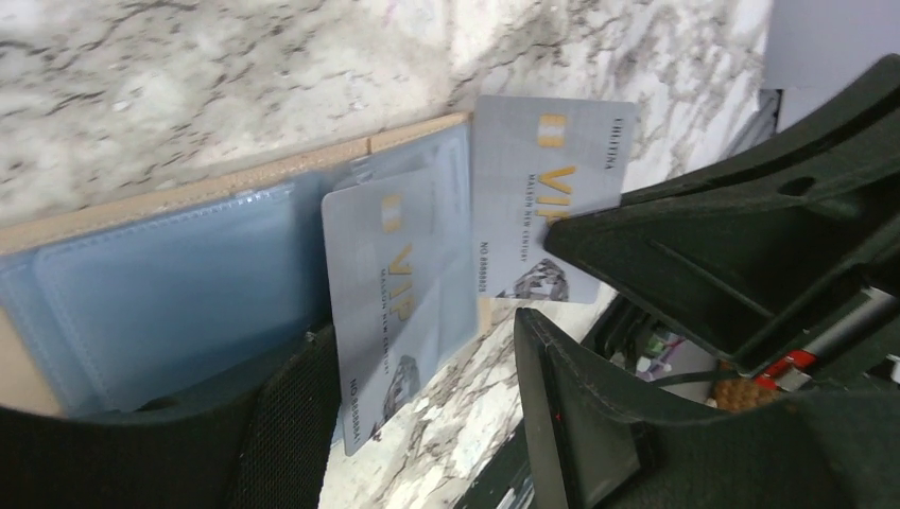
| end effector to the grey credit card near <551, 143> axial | 5.5 centimeters |
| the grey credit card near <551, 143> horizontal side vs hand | Right |
